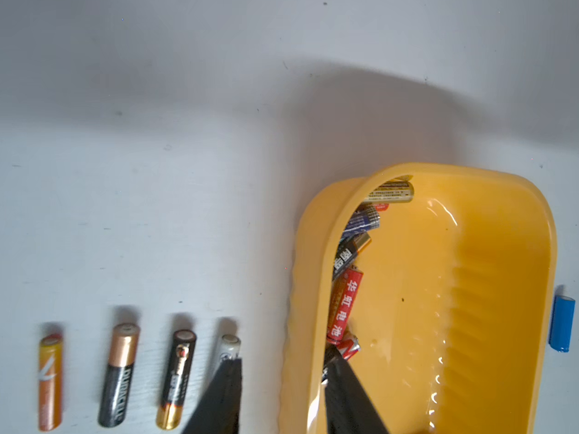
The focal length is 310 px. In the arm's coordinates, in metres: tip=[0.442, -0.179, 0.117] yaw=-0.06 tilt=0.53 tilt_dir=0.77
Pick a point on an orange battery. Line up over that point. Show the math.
Orange battery: at (50, 344)
Spot straight below the gripper: (226, 271)
Offset right in the image ≈ -0.090 m
Offset up in the image ≈ -0.023 m
Image right, in the arm's axes = (cos(yaw), sin(yaw)) = (cos(-0.06), sin(-0.06)) = (0.998, -0.060)
Image up, in the arm's axes = (-sin(yaw), cos(yaw)) = (0.060, 0.998)
Move = offset right × image right + offset up × image up = -0.090 × (0.998, -0.060) + (-0.023) × (0.060, 0.998) = (-0.091, -0.018) m
Goal = tip + move = (0.442, -0.179) + (-0.091, -0.018) = (0.351, -0.197) m
Distance to move = √((-0.091)² + (-0.018)²) = 0.093 m
Lined up to begin with (within 0.02 m)? 0.093 ≥ 0.02, so no
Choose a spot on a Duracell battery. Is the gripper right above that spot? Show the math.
Duracell battery: at (124, 342)
Spot straight below the gripper: (226, 271)
Offset right in the image ≈ -0.056 m
Offset up in the image ≈ -0.026 m
Image right, in the arm's axes = (cos(yaw), sin(yaw)) = (cos(-0.06), sin(-0.06)) = (0.998, -0.060)
Image up, in the arm's axes = (-sin(yaw), cos(yaw)) = (0.060, 0.998)
Move = offset right × image right + offset up × image up = -0.056 × (0.998, -0.060) + (-0.026) × (0.060, 0.998) = (-0.057, -0.023) m
Goal = tip + move = (0.442, -0.179) + (-0.057, -0.023) = (0.385, -0.202) m
Distance to move = √((-0.057)² + (-0.023)²) = 0.061 m
Lined up (within 0.02 m)? 0.061 ≥ 0.02, so no
